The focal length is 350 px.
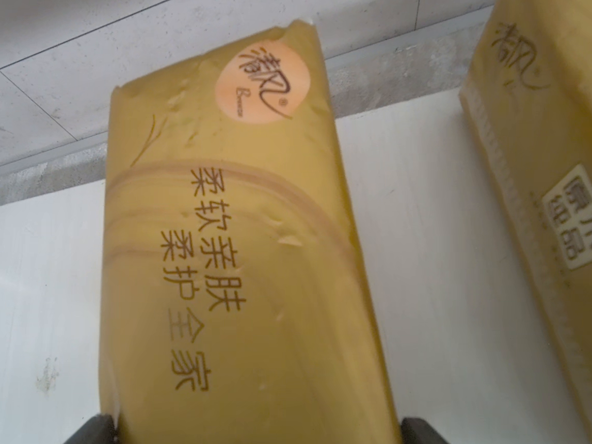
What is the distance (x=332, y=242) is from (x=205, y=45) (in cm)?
25.2

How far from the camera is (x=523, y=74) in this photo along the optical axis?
0.12 metres

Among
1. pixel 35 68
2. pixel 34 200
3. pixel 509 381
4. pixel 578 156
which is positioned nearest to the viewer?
pixel 578 156

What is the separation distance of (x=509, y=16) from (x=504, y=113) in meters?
0.03

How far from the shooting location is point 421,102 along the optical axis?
18.7 cm

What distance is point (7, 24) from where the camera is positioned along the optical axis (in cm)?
23.7

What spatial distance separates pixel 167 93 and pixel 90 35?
209mm

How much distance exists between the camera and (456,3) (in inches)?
11.59

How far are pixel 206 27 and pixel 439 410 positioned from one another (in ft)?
0.91

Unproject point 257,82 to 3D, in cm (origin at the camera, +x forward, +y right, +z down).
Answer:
(11.2, -1.3, -4.1)

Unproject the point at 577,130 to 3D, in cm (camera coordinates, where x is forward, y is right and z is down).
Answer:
(10.4, 7.4, -2.2)

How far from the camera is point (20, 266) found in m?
0.20

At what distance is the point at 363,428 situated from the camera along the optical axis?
76 mm

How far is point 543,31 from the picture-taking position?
111 millimetres

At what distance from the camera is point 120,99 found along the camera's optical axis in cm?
11.2

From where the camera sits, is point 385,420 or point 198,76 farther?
point 198,76

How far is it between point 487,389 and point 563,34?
0.368 ft

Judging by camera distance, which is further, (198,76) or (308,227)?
(198,76)

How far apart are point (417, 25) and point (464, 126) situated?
16.7 cm

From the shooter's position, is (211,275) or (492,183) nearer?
(211,275)

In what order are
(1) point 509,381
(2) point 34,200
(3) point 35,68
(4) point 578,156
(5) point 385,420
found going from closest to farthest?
(5) point 385,420 → (4) point 578,156 → (1) point 509,381 → (2) point 34,200 → (3) point 35,68

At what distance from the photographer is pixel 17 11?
231 mm

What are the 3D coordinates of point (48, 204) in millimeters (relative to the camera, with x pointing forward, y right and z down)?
(212, -165, -11)
